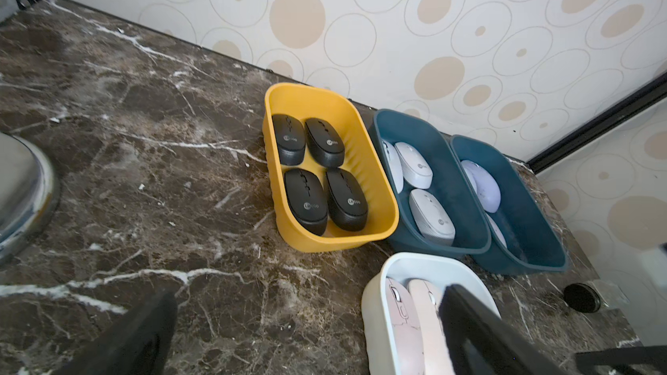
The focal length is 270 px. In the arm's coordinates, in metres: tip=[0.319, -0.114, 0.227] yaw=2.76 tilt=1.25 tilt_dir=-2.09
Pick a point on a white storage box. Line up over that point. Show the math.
White storage box: pixel (407, 266)
Where the gripper would land: (217, 371)
Gap right in the picture ≈ 0.207 m
Gap up in the picture ≈ 0.101 m
Picture right, in the arm's axes = (cos(yaw), sin(yaw)) = (cos(2.76), sin(2.76)) = (-0.928, 0.372)
Picture up, in the arm's axes = (-sin(yaw), cos(yaw)) = (-0.372, -0.928)
Move = gap right × picture right + gap up × picture up = 0.207 × (-0.928, 0.372) + 0.101 × (-0.372, -0.928) = (-0.230, -0.017) m
New position = tip + move = (0.319, -0.114) + (-0.230, -0.017) = (0.089, -0.131) m
Distance to move = √((-0.230)² + (-0.017)²) = 0.231 m
Lined up before moving (within 0.02 m)? 0.231 ≥ 0.02, so no
